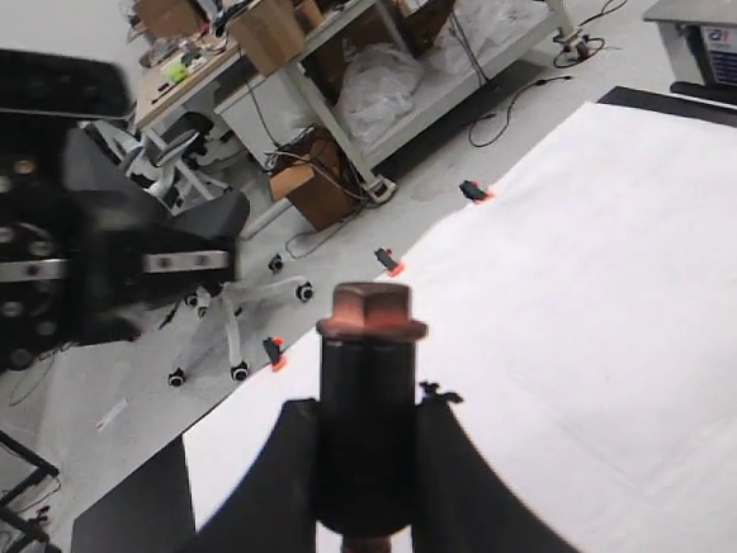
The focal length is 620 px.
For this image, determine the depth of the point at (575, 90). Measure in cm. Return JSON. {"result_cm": 205.1}
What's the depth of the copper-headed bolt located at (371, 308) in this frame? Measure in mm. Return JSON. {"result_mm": 108}
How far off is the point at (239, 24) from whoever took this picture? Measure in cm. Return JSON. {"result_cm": 184.5}
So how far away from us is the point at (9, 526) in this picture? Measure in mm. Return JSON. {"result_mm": 2289}
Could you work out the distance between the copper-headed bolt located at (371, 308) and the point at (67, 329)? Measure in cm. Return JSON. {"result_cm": 15.7}
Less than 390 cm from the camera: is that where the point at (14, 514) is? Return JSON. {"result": true}
